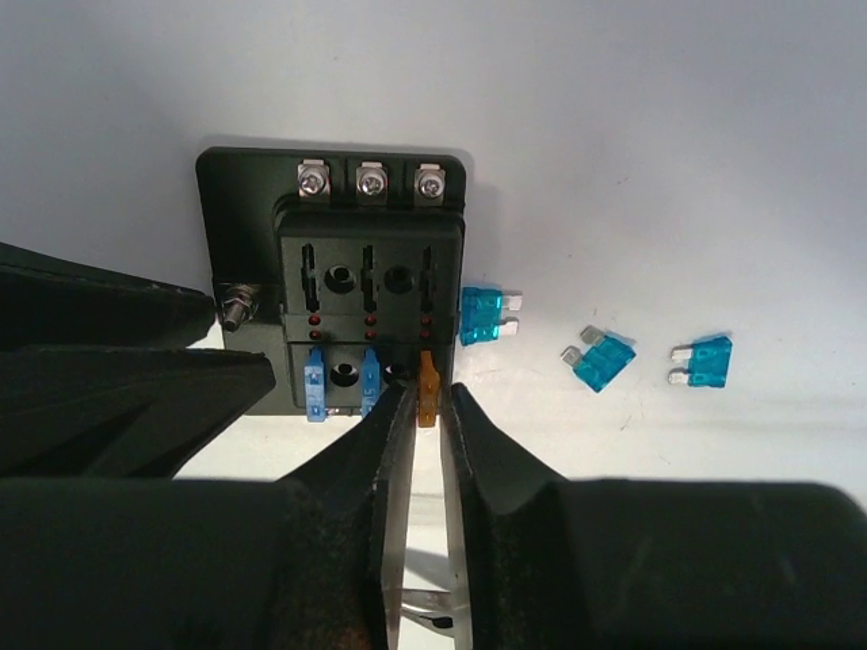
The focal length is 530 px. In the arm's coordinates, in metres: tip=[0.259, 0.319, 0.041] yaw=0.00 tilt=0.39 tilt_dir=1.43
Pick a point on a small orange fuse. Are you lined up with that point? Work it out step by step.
Small orange fuse: pixel (428, 378)
Where the gripper would land: (417, 393)
Gap right in the image ≈ 0.004 m
Gap up in the image ≈ 0.008 m
Image right, in the arm's axes = (cos(yaw), sin(yaw)) = (cos(0.00), sin(0.00)) = (1.000, 0.000)
Image up, in the arm's axes = (-sin(yaw), cos(yaw)) = (0.000, 1.000)
Move = gap right · image right + gap up · image up = 0.004 · (1.000, 0.000) + 0.008 · (0.000, 1.000) = (0.004, 0.008) m
Target = tip + move = (0.259, 0.319) + (0.004, 0.008) = (0.263, 0.327) m
Length of the move = √(0.004² + 0.008²) = 0.009 m
Lined up (within 0.02 m)? 0.009 < 0.02, so yes
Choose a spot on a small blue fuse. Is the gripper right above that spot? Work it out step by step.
Small blue fuse: pixel (482, 305)
Where the gripper would land: (417, 393)
Gap right in the image ≈ 0.021 m
Gap up in the image ≈ 0.018 m
Image right, in the arm's axes = (cos(yaw), sin(yaw)) = (cos(0.00), sin(0.00)) = (1.000, 0.000)
Image up, in the arm's axes = (-sin(yaw), cos(yaw)) = (0.000, 1.000)
Move = gap right · image right + gap up · image up = 0.021 · (1.000, 0.000) + 0.018 · (0.000, 1.000) = (0.021, 0.018) m
Target = tip + move = (0.259, 0.319) + (0.021, 0.018) = (0.280, 0.337) m
Length of the move = √(0.021² + 0.018²) = 0.028 m
Lined up (within 0.02 m)? 0.028 ≥ 0.02, so no
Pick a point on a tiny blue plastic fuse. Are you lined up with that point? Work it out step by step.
Tiny blue plastic fuse: pixel (371, 382)
Where the gripper would land: (417, 393)
Gap right in the image ≈ -0.012 m
Gap up in the image ≈ 0.006 m
Image right, in the arm's axes = (cos(yaw), sin(yaw)) = (cos(0.00), sin(0.00)) = (1.000, 0.000)
Image up, in the arm's axes = (-sin(yaw), cos(yaw)) = (0.000, 1.000)
Move = gap right · image right + gap up · image up = -0.012 · (1.000, 0.000) + 0.006 · (0.000, 1.000) = (-0.012, 0.006) m
Target = tip + move = (0.259, 0.319) + (-0.012, 0.006) = (0.247, 0.325) m
Length of the move = √((-0.012)² + 0.006²) = 0.013 m
Lined up (within 0.02 m)? 0.013 < 0.02, so yes
